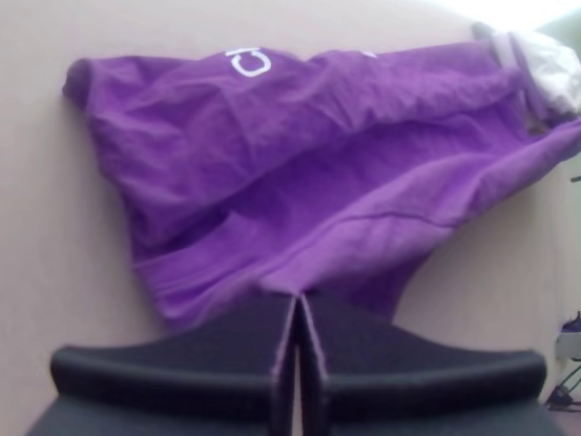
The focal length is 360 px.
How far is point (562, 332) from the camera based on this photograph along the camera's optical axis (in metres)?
0.538

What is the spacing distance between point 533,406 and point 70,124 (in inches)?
10.95

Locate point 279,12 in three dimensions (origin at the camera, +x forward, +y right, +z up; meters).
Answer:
(0.328, -0.011, 0.210)

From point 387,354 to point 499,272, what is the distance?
1.578 feet

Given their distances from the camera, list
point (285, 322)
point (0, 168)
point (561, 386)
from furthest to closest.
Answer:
point (561, 386) → point (0, 168) → point (285, 322)

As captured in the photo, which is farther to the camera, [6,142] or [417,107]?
[417,107]

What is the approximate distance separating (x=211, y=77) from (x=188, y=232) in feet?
0.355

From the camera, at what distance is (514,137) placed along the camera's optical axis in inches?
19.03

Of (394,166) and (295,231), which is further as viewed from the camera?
(394,166)

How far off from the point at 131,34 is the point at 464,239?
41.8 centimetres

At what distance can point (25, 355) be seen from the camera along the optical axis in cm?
17.8

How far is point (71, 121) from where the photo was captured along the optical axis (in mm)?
218

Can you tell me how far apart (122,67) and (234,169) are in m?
0.110

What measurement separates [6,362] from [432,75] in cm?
50.7

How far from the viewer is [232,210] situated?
0.253 meters

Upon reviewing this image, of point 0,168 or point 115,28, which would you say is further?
point 115,28

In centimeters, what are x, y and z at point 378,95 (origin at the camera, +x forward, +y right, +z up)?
(31.9, 8.3, 11.5)

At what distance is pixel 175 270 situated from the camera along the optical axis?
0.717 ft

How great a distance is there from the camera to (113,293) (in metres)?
0.217

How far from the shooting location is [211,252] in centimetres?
23.4

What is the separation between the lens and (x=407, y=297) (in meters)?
0.343

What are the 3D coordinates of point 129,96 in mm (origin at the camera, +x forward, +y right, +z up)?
(216, -108, 81)

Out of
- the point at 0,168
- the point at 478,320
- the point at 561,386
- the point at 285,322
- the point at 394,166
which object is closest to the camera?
the point at 285,322
